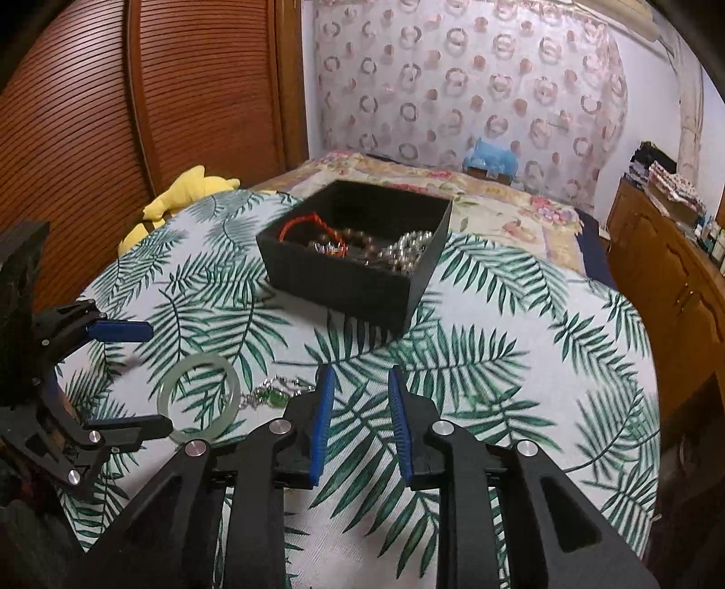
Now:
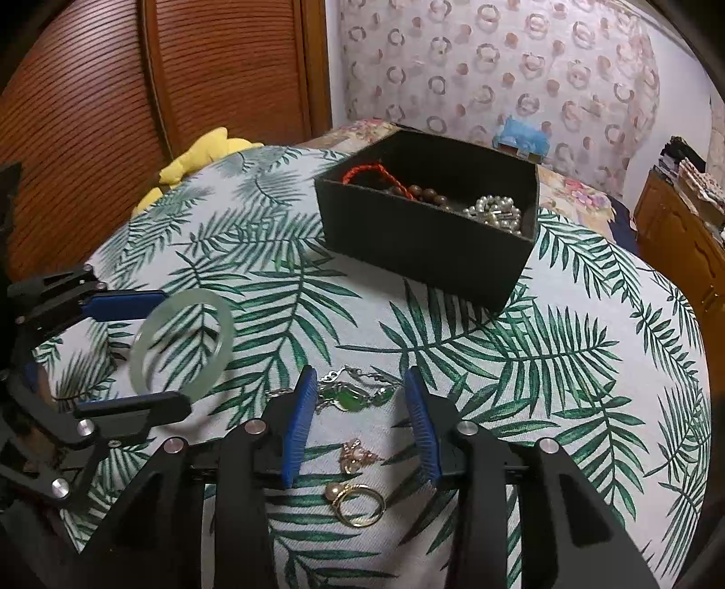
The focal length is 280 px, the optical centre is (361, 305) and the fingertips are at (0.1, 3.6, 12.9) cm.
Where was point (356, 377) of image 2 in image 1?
[283, 383]
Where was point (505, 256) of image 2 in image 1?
[397, 292]
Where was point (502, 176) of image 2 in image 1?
[423, 215]
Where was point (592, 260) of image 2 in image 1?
[513, 279]
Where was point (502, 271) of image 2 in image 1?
[396, 303]
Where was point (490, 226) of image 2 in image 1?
[384, 270]
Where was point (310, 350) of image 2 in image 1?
[253, 365]
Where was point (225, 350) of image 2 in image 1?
[195, 366]
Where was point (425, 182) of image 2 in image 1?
[359, 223]
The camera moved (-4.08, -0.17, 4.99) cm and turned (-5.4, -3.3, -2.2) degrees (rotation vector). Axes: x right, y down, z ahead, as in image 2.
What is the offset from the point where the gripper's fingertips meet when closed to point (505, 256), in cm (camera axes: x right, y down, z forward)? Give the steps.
In image 1: (397, 292)
Lens distortion: too large to triangulate
Estimated depth ≈ 12.4 cm
Right of the camera ≈ 7.2 cm
Down from the camera ≈ -2.4 cm
Offset = (right, down, depth) − fingertips = (7.2, -2.4, 12.4) − (0.1, 3.6, 12.9) = (7.1, -6.0, -0.5) cm
Between the fingers? no
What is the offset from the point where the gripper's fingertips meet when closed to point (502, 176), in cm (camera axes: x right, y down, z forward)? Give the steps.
In image 1: (423, 215)
Lens distortion: too large to triangulate
Estimated depth ≈ 19.7 cm
Right of the camera ≈ 12.0 cm
Down from the camera ≈ -11.0 cm
Offset = (right, down, depth) − fingertips = (12.0, -11.0, 19.7) − (0.1, 3.6, 12.9) = (11.9, -14.6, 6.8) cm
Between the fingers? no
